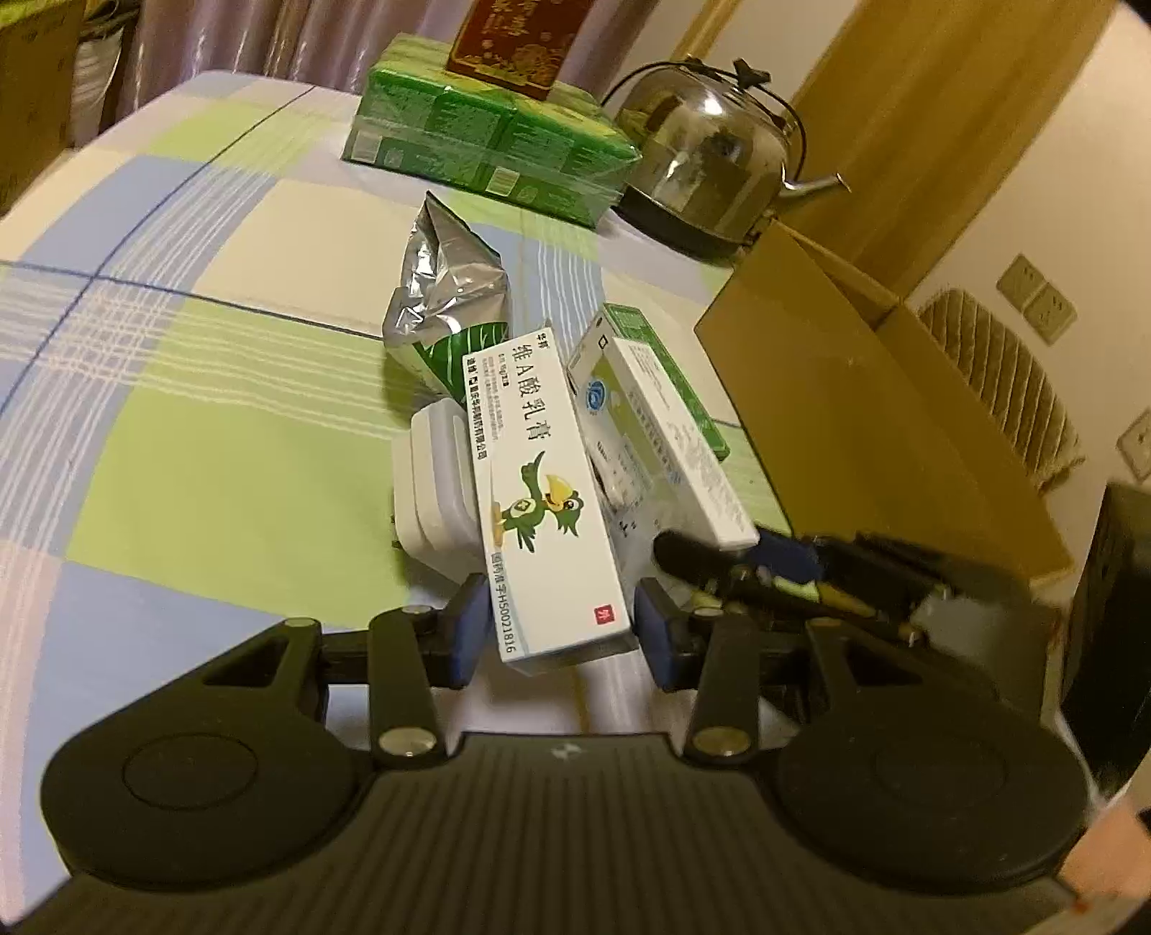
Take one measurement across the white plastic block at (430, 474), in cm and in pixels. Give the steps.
True size ≈ 6.3 cm
Edges: (422, 408), (443, 576)
Size in pixels = sqrt((443 - 422)^2 + (576 - 408)^2) = 169 px
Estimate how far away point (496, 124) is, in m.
0.405
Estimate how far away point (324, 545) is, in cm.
20.1
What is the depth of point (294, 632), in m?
0.087
